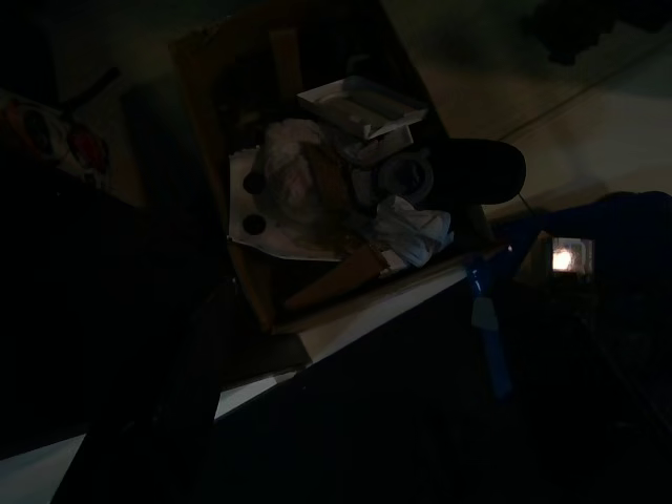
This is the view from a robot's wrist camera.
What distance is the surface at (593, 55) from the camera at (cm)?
71.0 centimetres
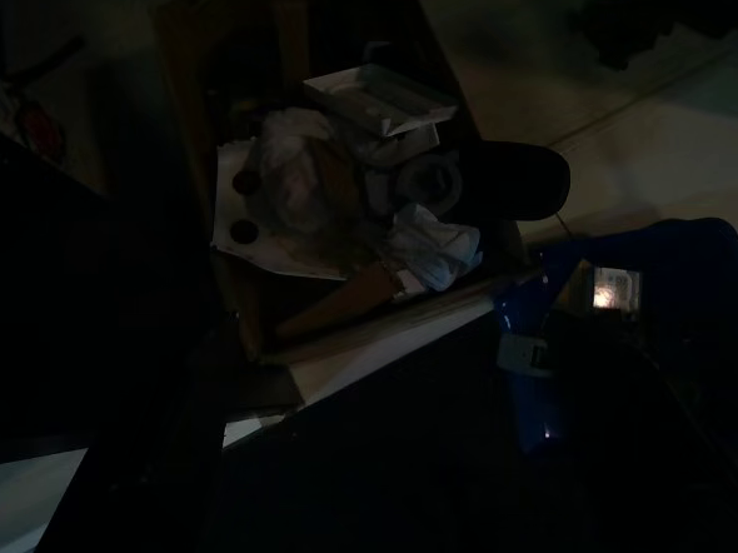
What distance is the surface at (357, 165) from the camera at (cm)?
54.1 centimetres
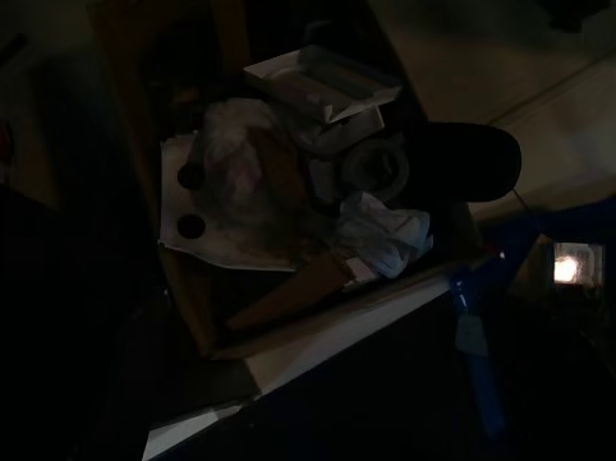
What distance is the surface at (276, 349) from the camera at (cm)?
69.2 centimetres
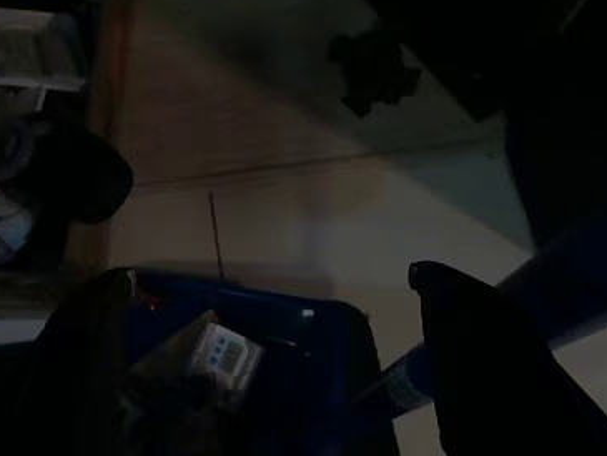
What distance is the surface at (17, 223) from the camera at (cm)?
57.0 centimetres
